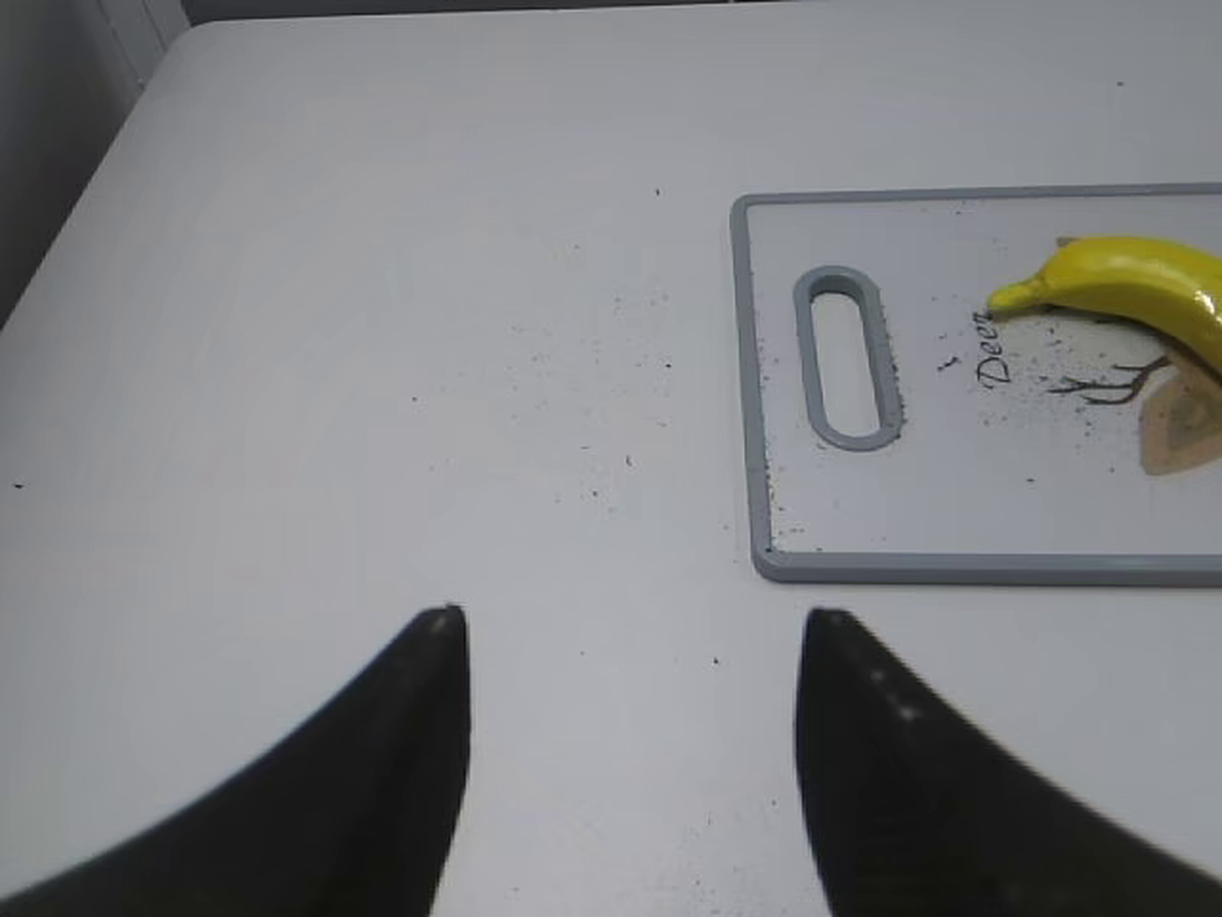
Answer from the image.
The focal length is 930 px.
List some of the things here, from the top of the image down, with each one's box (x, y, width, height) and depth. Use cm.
- white cutting board: [731, 185, 491, 400], 38.5 cm
- yellow banana: [989, 237, 233, 136], 40.7 cm

